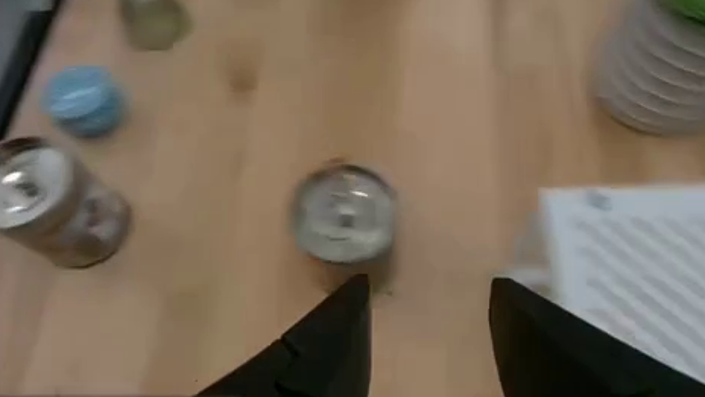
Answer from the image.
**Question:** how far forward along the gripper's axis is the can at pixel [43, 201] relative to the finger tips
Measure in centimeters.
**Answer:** Roughly 22.8 centimeters ahead of the tips.

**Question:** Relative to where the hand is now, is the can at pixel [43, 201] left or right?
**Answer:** Left for the can at pixel [43, 201].

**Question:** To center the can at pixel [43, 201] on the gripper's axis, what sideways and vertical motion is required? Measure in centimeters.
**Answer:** Go 25.2 centimeters to the left and 5.5 centimeters down.

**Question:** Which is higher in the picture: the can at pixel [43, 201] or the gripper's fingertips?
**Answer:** The can at pixel [43, 201] is higher in the picture.

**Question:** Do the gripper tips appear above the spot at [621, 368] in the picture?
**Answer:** Yes.

